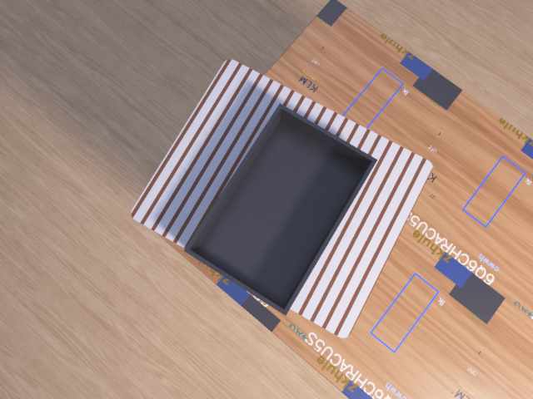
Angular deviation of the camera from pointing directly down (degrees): 10
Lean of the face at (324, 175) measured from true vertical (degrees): 90
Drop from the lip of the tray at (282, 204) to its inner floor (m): 0.05
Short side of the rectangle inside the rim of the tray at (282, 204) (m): 0.18
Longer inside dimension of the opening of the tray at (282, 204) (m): 0.28
